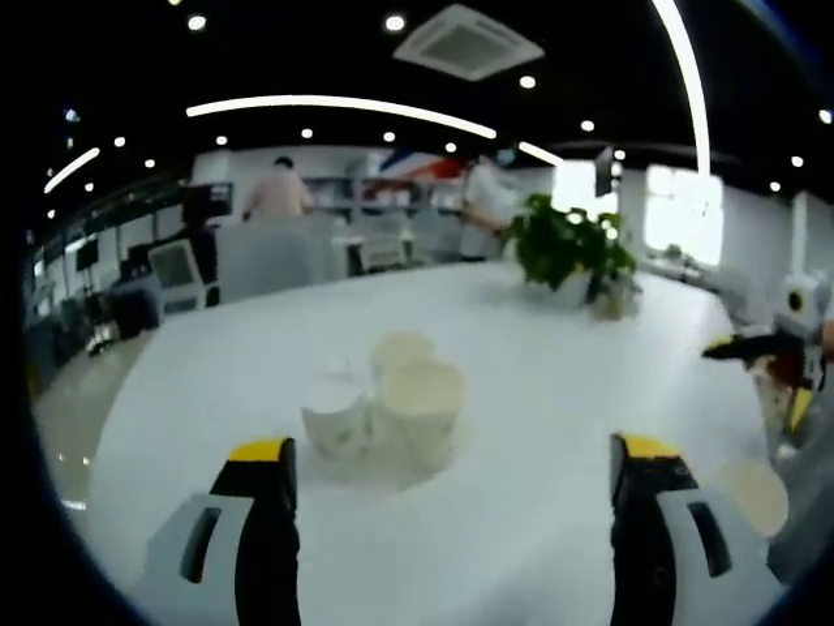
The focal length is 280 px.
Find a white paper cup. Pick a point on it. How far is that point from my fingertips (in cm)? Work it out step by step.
Where the fingertips would meet: pixel (439, 428), depth ~ 12.4 cm
White paper cup: pixel (421, 391), depth ~ 22.2 cm
Ahead = object depth - fingertip depth = 22.2 - 12.4 = 9.8 cm
Right of the fingertips ~ -1.7 cm
Down from the fingertips ~ 0.8 cm
Total distance = sqrt(ahead**2 + right**2 + down**2) = sqrt(9.8**2 + (-1.7)**2 + 0.8**2) = 10.0 cm
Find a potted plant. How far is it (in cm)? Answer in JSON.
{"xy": [563, 248], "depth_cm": 61.6}
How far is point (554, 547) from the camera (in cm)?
15.0
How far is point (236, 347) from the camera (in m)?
0.437
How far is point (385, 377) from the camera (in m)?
0.235
